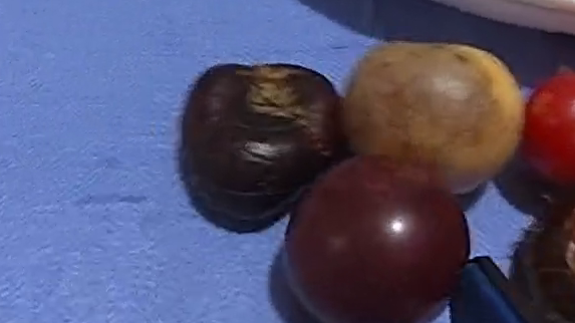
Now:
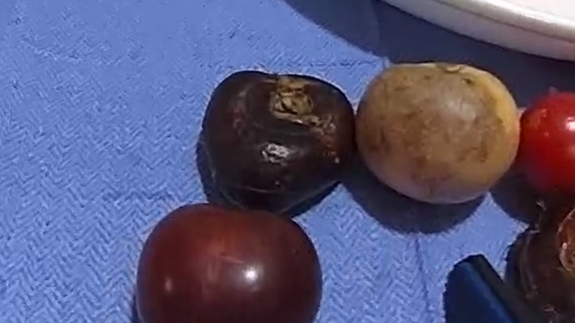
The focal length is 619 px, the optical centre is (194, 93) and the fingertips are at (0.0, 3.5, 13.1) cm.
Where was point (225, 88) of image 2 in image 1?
[202, 84]
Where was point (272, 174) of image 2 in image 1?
[254, 174]
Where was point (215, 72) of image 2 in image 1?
[197, 63]
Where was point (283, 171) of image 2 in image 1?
[266, 170]
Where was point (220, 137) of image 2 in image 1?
[196, 136]
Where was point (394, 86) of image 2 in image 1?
[378, 63]
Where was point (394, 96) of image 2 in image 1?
[377, 74]
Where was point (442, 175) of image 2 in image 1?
[430, 161]
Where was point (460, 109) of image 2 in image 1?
[447, 87]
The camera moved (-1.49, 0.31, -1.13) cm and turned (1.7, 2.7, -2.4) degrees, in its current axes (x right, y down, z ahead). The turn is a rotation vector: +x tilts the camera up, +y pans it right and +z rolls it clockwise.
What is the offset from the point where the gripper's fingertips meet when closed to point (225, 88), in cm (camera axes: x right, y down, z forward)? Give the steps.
In image 1: (202, 84)
Lens distortion: small
With the camera's turn undone = (202, 84) rotated by (-1.7, -2.7, 2.4) degrees = (173, 102)
Disparity in x = 173 - 225 = -52 px
Pixels from centre = 173 - 194 = -21 px
Depth = (focal length * move right - pixels from centre * move ahead) / disparity = (619 * (-1.49) - (-21) * (-1.13)) / (-52) = (-922.31 - 23.73) / (-52) = -946.04 / (-52) = 18.2 cm
Right of the camera = (x - centre x) * depth / focal length = (225 - 194) * 18.2 / 619 = 0.9 cm
Down from the camera = (y - centre y) * depth / focal length = (88 - 93) * 18.2 / 619 = -0.1 cm
From the fingertips = (right, down, depth) - fingertips = (0.9, -0.1, 18.2) - (0.0, 3.5, 13.1) = (0.9, -3.6, 5.1) cm
Would closing now pinch that exact spot? no
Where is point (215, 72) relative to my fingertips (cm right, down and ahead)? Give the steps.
In image 1: (197, 63)
Lens distortion: small
With the camera's turn undone = (197, 63) rotated by (-1.7, -2.7, 2.4) degrees = (169, 81)
Disparity in x = 169 - 215 = -46 px
Pixels from centre = 169 - 194 = -25 px
Depth = (focal length * move right - pixels from centre * move ahead) / disparity = (619 * (-1.49) - (-25) * (-1.13)) / (-46) = (-922.31 - 28.25) / (-46) = -950.56 / (-46) = 20.7 cm
Right of the camera = (x - centre x) * depth / focal length = (215 - 194) * 20.7 / 619 = 0.7 cm
Down from the camera = (y - centre y) * depth / focal length = (72 - 93) * 20.7 / 619 = -0.7 cm
From the fingertips = (right, down, depth) - fingertips = (0.7, -0.7, 20.7) - (0.0, 3.5, 13.1) = (0.7, -4.2, 7.6) cm
Would closing now pinch that exact spot? no
